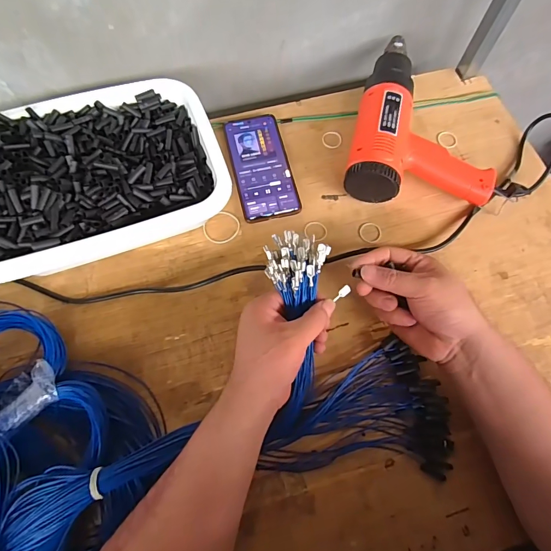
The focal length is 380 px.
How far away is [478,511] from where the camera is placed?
0.39 metres

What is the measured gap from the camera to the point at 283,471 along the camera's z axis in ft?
1.33

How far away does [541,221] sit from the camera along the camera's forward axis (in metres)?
0.51

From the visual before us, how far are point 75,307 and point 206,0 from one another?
0.41m

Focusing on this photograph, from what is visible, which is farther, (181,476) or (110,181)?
(110,181)

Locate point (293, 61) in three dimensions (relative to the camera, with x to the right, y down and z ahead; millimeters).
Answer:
(29, -341, 586)

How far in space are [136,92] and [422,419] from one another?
1.700 feet

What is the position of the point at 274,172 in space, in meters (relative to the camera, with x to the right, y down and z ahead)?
(0.000, -0.145, 0.517)

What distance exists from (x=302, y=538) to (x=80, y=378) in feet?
0.92

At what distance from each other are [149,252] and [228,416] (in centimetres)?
23.5

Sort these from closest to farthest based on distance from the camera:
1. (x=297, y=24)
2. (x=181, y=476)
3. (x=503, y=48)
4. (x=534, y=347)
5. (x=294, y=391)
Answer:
1. (x=181, y=476)
2. (x=294, y=391)
3. (x=534, y=347)
4. (x=297, y=24)
5. (x=503, y=48)

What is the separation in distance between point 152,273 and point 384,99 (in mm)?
374

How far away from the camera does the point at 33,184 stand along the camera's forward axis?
409 millimetres

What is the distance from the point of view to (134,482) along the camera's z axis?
386 millimetres

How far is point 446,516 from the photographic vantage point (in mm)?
388

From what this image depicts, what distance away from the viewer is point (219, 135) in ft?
1.75

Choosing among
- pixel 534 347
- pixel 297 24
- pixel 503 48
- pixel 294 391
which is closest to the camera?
pixel 294 391

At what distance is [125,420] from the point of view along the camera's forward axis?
412 mm

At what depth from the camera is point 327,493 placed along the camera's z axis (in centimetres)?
39.4

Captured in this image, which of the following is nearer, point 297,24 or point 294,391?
point 294,391

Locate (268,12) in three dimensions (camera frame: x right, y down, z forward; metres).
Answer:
(-0.009, -0.361, 0.501)

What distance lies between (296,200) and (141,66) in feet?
0.95

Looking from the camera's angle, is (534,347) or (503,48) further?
(503,48)
